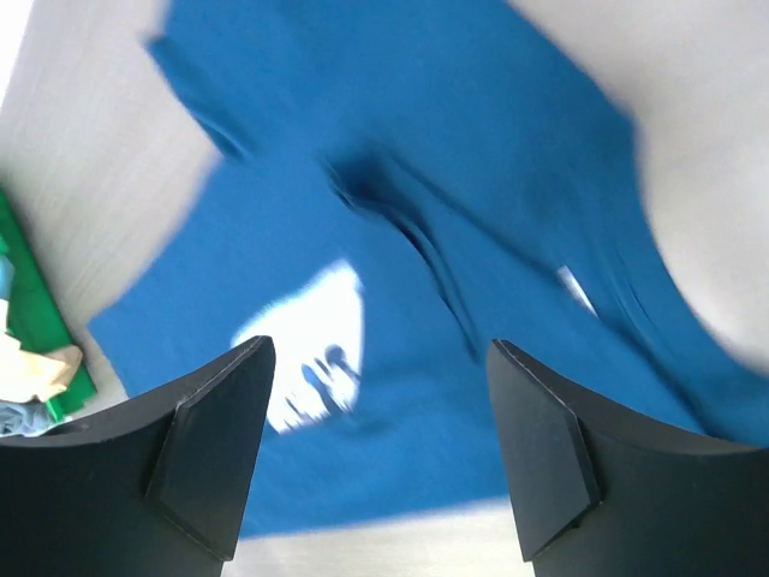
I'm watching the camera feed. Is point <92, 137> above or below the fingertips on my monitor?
Above.
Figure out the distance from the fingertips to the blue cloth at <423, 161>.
Around 153 mm.
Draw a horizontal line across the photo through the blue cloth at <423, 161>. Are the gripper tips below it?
Yes.
